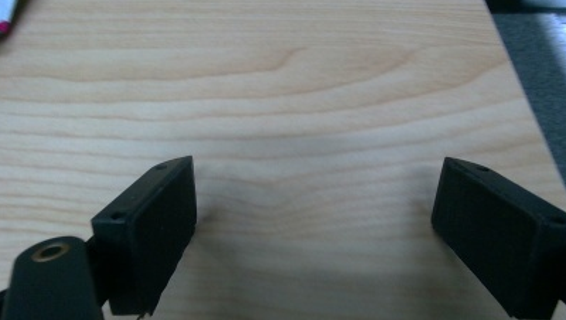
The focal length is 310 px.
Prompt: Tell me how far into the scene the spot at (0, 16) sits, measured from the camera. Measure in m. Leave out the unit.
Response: 0.147

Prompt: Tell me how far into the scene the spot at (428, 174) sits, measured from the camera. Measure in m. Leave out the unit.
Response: 0.111

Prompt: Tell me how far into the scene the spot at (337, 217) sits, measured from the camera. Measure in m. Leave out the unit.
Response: 0.105

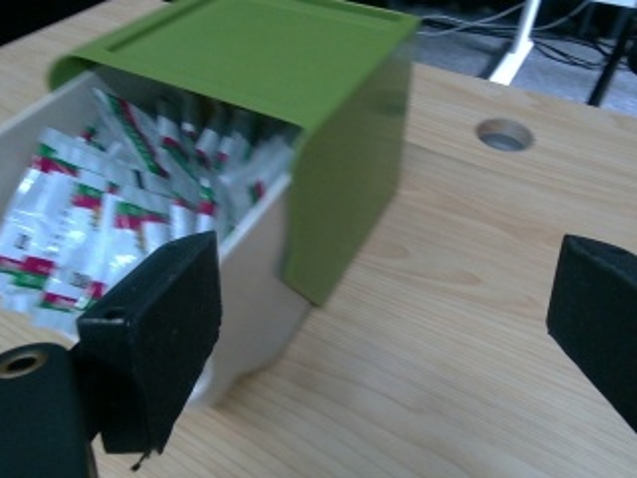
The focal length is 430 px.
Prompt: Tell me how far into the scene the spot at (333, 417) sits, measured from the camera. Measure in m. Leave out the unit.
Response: 0.222

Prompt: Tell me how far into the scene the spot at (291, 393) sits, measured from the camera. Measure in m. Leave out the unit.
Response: 0.231

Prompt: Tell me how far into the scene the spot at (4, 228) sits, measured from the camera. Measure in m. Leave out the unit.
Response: 0.204

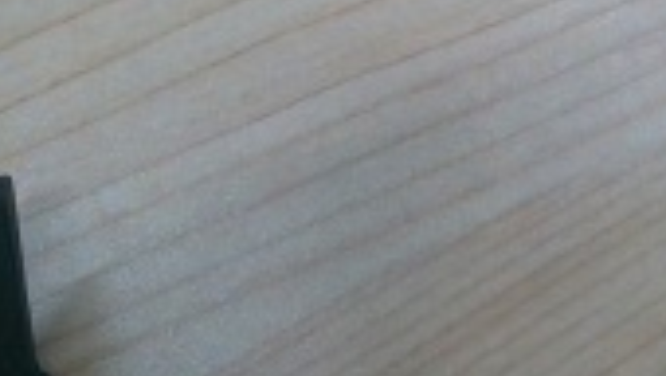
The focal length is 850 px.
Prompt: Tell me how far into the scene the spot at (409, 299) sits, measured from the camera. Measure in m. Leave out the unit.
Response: 0.105

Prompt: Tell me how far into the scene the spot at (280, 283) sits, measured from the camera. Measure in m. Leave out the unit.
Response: 0.107

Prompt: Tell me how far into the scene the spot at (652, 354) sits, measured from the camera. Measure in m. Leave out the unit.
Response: 0.102

